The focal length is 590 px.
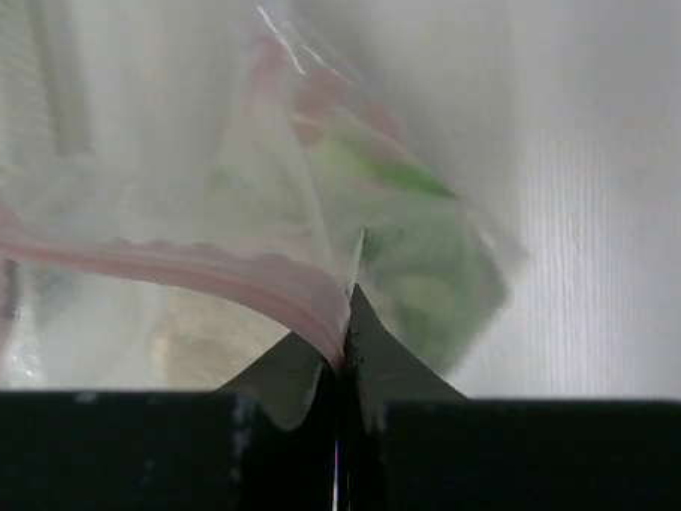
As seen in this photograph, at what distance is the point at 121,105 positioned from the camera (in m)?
0.46

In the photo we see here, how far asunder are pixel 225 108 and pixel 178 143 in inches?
1.84

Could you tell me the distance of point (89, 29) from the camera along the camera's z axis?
45.3 centimetres

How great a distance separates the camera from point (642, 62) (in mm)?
376

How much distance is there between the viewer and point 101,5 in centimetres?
44.8

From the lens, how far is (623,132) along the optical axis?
0.39 m

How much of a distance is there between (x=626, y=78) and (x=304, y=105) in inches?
8.49

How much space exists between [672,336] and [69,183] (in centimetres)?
46.0

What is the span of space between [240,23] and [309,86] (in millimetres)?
74

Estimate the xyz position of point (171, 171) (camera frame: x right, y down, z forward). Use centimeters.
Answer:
(-13.2, -6.6, 45.6)

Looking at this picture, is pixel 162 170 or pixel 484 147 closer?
pixel 484 147

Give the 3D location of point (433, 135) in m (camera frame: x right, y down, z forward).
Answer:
(0.065, -0.084, 0.410)

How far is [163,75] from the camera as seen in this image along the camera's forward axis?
445 mm

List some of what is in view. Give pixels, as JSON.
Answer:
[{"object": "zipper", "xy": [157, 259]}]

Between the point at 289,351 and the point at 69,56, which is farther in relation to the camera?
the point at 69,56

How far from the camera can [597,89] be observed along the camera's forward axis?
38.4cm

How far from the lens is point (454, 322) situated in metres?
0.41

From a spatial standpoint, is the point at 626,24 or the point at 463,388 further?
the point at 463,388
